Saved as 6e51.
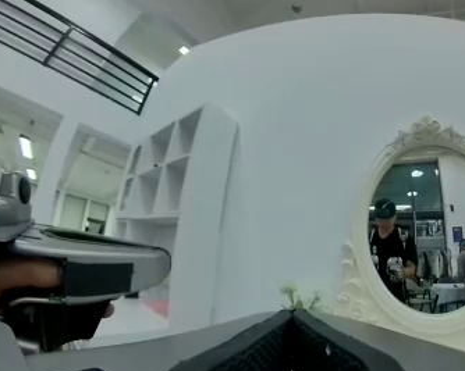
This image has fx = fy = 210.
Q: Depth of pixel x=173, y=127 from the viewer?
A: Roughly 1438mm from the viewpoint.
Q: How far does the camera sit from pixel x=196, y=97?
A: The camera is 1947mm from pixel x=196, y=97.
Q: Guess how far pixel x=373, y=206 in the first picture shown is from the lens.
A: Its depth is about 605mm.
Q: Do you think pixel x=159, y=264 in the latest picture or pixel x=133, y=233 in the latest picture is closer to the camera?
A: Pixel x=159, y=264 in the latest picture is closest.
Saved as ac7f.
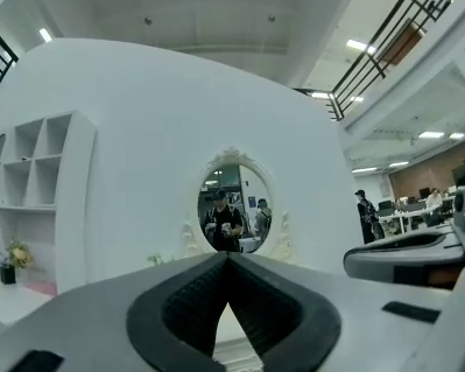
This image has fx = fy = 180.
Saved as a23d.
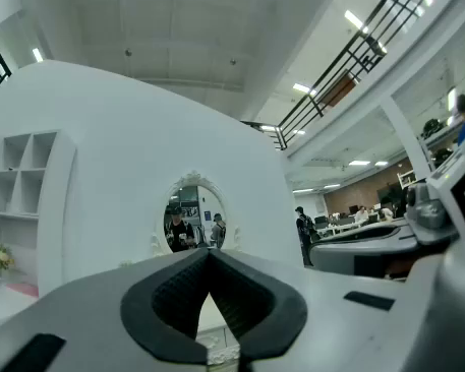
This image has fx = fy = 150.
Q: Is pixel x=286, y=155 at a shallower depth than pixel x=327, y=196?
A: yep
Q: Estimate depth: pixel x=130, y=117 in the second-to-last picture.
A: Around 1118mm.
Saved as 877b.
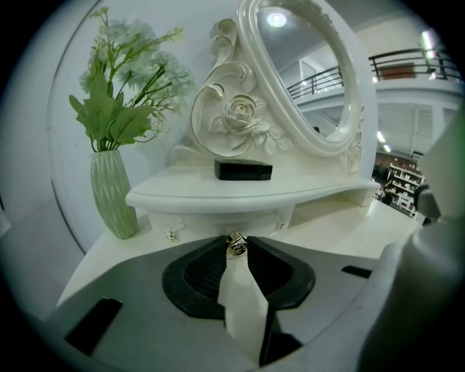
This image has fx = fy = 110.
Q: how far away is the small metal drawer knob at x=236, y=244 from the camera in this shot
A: That's 99mm.
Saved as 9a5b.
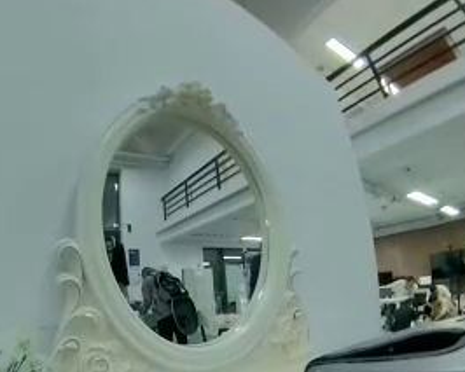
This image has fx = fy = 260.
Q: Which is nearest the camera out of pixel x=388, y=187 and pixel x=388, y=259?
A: Looks like pixel x=388, y=187.
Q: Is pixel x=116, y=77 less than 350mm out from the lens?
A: nope
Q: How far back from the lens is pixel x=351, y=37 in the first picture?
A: That's 963mm.
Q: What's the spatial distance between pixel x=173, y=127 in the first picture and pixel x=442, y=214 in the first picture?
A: Best guess: 1518mm.
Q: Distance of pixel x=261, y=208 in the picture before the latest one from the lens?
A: Roughly 85mm from the viewpoint.
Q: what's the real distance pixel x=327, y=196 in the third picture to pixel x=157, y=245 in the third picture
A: Close to 8946mm.
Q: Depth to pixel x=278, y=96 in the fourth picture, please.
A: 168mm, roughly.
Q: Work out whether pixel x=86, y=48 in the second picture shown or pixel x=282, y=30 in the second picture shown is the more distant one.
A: Pixel x=282, y=30 in the second picture shown is farther.
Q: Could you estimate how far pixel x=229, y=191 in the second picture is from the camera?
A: Looks like 1073mm.
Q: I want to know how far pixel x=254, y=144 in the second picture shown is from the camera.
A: Maybe 1164mm.
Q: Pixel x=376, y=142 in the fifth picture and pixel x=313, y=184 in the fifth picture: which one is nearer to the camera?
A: Pixel x=313, y=184 in the fifth picture is nearer.
